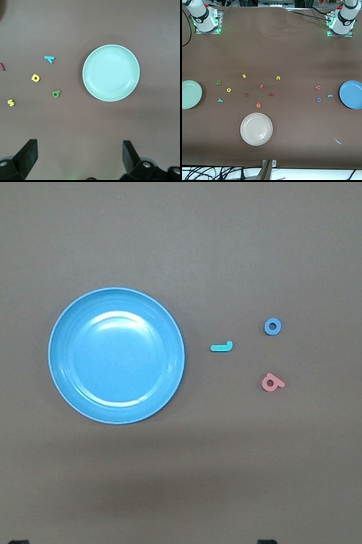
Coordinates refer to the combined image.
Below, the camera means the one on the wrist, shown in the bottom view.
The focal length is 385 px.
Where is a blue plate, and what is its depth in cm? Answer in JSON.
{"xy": [118, 355], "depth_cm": 57.5}
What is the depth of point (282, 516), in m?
0.622
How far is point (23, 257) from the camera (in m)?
0.556
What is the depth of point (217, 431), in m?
0.600
